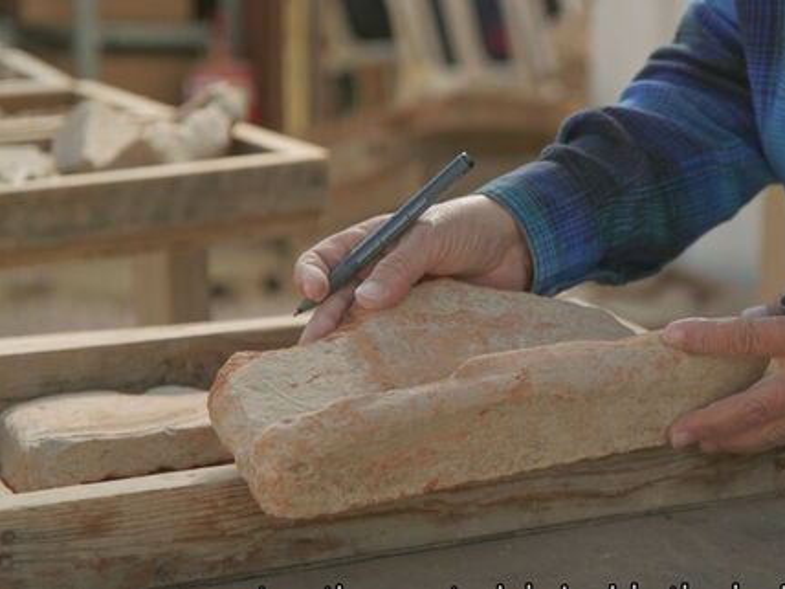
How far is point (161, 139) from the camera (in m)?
2.982
